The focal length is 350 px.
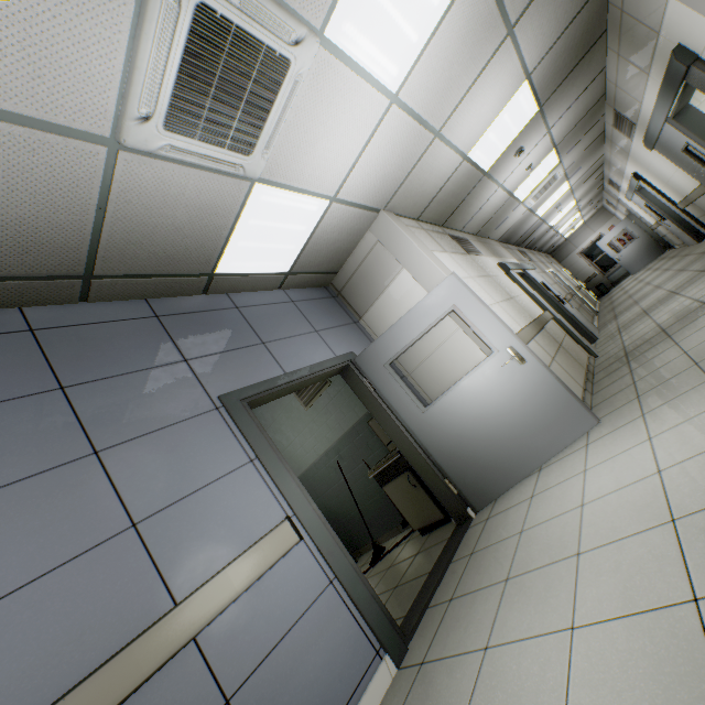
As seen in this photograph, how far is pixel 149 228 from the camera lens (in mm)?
2514

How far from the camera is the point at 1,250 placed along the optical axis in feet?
6.64

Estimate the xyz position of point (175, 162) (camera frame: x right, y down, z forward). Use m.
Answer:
(-1.14, -1.23, 2.28)

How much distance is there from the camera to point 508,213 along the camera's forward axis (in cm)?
786

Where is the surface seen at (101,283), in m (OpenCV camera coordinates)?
(-1.86, -0.51, 2.62)

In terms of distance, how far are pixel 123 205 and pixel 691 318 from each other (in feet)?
19.2

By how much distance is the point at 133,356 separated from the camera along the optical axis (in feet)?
8.54

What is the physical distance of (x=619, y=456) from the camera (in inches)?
101

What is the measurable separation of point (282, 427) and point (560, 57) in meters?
6.40

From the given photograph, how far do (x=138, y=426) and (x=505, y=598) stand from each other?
2493 mm

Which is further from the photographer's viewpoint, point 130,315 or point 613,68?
point 613,68

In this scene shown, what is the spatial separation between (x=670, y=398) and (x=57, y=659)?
13.4 feet

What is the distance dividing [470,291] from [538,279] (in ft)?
18.5

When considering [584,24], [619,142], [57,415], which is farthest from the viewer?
[619,142]

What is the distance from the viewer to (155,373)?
8.57 ft

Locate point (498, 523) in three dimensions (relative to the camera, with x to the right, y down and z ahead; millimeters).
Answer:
(1253, 1470, 3025)

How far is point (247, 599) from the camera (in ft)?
6.63

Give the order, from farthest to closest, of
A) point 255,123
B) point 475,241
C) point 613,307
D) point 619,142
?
point 613,307 > point 619,142 > point 475,241 > point 255,123

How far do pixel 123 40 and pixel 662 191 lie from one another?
10839 mm

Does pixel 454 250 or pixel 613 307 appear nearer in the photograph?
pixel 454 250

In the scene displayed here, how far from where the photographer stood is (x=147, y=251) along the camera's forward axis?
104 inches

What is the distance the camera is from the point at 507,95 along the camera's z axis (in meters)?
4.11

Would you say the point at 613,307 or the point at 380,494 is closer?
the point at 380,494
